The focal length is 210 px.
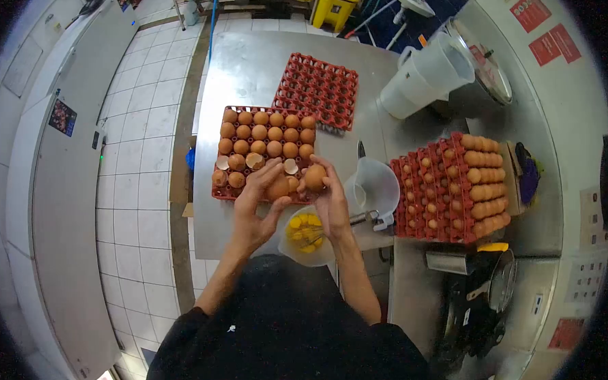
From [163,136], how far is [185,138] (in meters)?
0.239

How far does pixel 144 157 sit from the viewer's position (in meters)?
1.262

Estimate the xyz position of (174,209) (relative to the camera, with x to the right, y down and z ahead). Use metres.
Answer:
(-0.893, 0.140, 1.251)

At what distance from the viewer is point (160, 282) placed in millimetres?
1184

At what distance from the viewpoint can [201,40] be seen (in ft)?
5.062

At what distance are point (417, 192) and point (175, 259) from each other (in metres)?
1.513

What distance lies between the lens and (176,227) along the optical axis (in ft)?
4.110

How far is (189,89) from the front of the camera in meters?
1.327

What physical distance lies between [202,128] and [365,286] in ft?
2.160

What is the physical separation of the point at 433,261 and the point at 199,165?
36.51 inches

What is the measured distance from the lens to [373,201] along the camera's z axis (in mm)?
684

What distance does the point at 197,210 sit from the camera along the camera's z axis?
0.596 metres

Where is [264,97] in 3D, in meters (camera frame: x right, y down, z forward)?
(-0.137, -0.324, 0.679)

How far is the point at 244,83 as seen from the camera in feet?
2.235

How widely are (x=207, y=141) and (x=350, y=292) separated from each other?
0.592 m

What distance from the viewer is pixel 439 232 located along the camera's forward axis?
19.67 inches

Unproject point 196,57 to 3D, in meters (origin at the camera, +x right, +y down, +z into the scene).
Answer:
(-0.981, -1.215, 1.457)

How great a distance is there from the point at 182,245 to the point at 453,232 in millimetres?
1477
